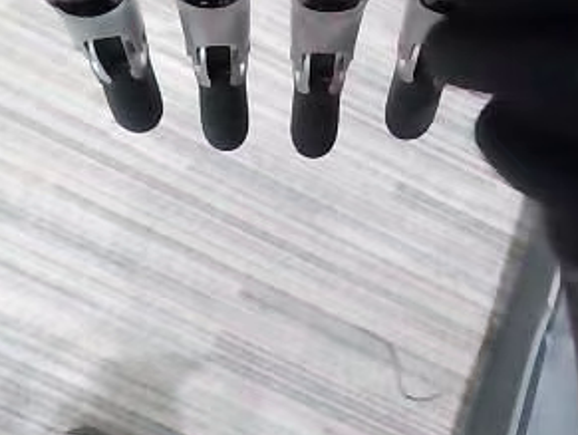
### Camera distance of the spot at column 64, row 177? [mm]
666 millimetres

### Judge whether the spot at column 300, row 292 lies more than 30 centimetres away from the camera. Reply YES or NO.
YES

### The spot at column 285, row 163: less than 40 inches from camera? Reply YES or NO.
YES

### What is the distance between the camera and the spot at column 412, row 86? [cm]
16.7 centimetres

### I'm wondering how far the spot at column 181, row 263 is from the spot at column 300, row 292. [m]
0.133 metres

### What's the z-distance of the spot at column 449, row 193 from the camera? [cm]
73.5 centimetres

